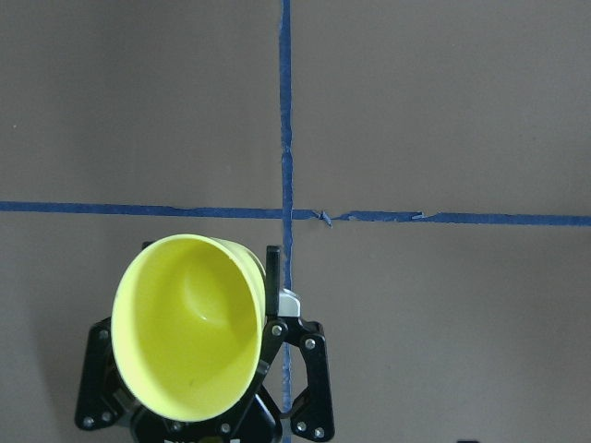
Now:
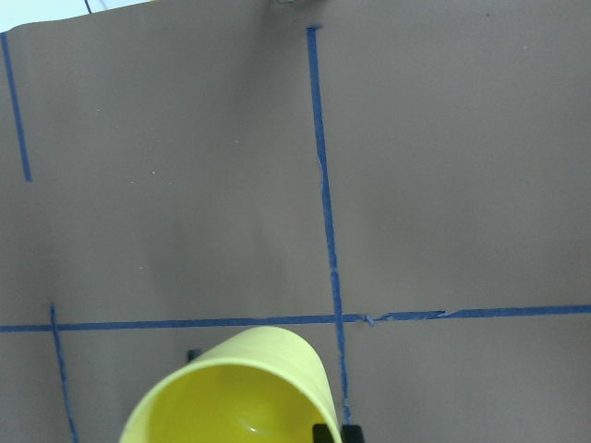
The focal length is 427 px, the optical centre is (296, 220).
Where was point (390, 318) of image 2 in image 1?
[352, 218]
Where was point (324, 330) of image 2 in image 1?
[267, 228]
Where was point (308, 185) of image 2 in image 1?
[262, 23]
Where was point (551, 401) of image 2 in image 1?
[525, 323]
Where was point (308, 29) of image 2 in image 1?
out of view
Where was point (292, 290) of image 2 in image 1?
[229, 173]
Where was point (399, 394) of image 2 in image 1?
[352, 309]
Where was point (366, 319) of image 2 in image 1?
[322, 217]
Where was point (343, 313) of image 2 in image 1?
[294, 208]
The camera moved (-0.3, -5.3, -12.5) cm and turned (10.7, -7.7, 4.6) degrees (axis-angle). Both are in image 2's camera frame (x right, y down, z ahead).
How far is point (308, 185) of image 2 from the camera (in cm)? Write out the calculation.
In image 1: (262, 23)
Lens distortion: small
Corrected for the turn = (262, 23) rotated by (-10.7, 7.7, -4.6) degrees = (308, 114)
Disparity in y = 114 − 185 = -71 px
Pixels from centre = 114 − 220 = -106 px
Depth = (focal length × move down − pixels from centre × move ahead) / disparity = (427 × (-5.3) − (-106) × (-12.5)) / (-71) = (-2263.1 − 1325) / (-71) = -3588.1 / (-71) = 50.5 cm
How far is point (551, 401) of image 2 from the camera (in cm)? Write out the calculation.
In image 1: (525, 323)
Lens distortion: small
Corrected for the turn = (525, 323) rotated by (-10.7, 7.7, -4.6) degrees = (637, 402)
Disparity in x = 637 − 551 = 86 px
Pixels from centre = 637 − 296 = 341 px
Depth = (focal length × move right − pixels from centre × move ahead) / disparity = (427 × (-0.3) − 341 × (-12.5)) / 86 = (-128.1 − (-4262.5)) / 86 = 4134.4 / 86 = 48.1 cm
